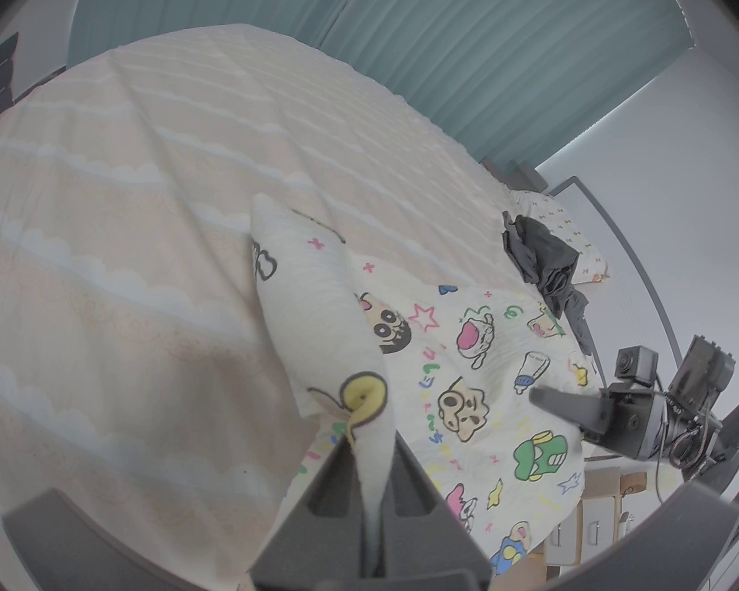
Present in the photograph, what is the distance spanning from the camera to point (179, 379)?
8.5 cm

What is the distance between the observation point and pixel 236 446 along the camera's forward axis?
0.085 metres

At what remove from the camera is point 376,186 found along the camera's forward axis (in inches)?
10.92

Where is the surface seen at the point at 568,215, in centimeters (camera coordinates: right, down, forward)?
(125.9, -52.1, 113.3)

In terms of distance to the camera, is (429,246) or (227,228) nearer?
(227,228)

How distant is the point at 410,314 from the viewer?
15.4cm

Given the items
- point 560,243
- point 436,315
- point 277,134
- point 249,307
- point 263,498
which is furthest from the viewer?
point 560,243

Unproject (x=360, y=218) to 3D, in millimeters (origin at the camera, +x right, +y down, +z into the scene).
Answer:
(-9, -77, 224)

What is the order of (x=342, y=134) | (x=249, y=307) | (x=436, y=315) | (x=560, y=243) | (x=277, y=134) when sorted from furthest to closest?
(x=560, y=243), (x=342, y=134), (x=277, y=134), (x=436, y=315), (x=249, y=307)

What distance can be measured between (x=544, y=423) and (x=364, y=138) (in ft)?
1.437

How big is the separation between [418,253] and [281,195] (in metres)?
0.155

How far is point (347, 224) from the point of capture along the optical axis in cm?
20.8

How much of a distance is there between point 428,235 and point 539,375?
0.208m

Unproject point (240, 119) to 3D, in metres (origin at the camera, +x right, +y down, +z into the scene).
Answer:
(-0.142, -0.197, 0.198)

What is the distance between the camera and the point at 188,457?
71mm

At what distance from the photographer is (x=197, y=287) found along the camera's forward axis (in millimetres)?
109

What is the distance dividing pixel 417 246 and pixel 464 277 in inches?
3.50

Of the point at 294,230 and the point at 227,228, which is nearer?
the point at 294,230

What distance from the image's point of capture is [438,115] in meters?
1.179

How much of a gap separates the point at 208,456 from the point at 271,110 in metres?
0.352

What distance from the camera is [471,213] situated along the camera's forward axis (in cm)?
47.5

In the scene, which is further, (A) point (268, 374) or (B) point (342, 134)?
(B) point (342, 134)

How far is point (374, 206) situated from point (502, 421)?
0.785 feet
